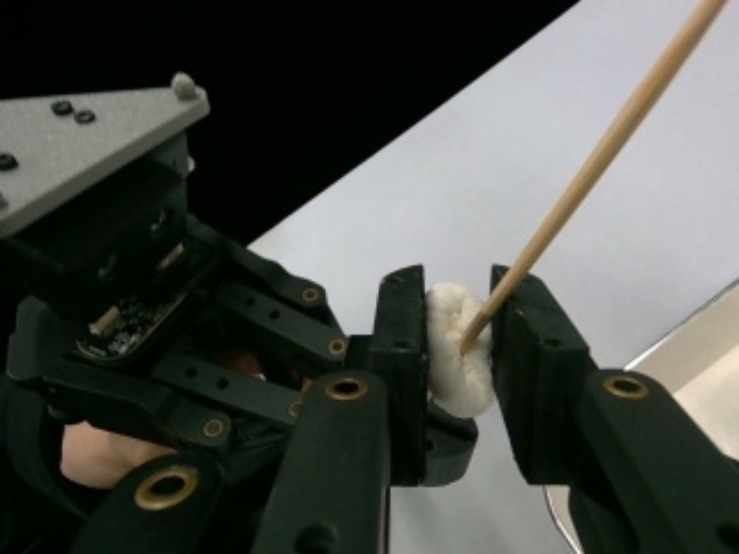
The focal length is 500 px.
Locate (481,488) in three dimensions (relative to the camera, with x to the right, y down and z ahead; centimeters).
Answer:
(4.1, 7.7, 18.0)

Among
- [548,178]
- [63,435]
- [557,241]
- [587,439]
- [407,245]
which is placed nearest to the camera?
[587,439]

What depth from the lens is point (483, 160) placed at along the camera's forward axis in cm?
33.7

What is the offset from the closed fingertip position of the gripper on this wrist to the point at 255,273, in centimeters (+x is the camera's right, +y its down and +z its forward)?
(-5.6, -0.8, 5.5)

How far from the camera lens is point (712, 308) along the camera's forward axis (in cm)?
15.4

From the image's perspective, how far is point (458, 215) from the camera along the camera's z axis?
0.311m

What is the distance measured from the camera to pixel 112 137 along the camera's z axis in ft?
0.391

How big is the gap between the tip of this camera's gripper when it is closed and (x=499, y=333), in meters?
0.023

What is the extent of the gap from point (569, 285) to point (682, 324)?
0.068m

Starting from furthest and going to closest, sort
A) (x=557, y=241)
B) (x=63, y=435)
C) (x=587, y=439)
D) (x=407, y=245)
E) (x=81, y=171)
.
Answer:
(x=407, y=245) > (x=557, y=241) > (x=63, y=435) > (x=81, y=171) > (x=587, y=439)

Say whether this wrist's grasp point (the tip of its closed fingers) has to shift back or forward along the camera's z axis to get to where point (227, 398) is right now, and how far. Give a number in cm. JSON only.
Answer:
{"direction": "forward", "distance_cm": 2.8}

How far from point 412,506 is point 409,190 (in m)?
0.233

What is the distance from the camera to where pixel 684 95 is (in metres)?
0.262

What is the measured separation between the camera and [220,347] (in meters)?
0.170

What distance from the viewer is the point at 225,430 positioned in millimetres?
137

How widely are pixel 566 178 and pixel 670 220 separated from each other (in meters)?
0.073

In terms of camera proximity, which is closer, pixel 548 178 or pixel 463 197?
pixel 548 178

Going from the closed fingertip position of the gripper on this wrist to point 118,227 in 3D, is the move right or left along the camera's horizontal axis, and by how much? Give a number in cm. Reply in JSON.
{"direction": "left", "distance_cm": 7.9}

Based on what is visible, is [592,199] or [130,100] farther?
[592,199]

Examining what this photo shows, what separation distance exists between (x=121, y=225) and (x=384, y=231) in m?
0.234

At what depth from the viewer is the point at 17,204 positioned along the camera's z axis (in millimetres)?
104

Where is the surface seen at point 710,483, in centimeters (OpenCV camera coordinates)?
(3.5, 2.1, 4.8)

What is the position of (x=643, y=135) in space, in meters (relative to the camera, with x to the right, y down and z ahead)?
(0.149, -0.078, 0.260)

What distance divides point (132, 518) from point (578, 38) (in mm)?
440

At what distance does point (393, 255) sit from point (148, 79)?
86.5cm

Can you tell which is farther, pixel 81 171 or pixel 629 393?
pixel 81 171

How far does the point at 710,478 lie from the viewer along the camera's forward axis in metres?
0.049
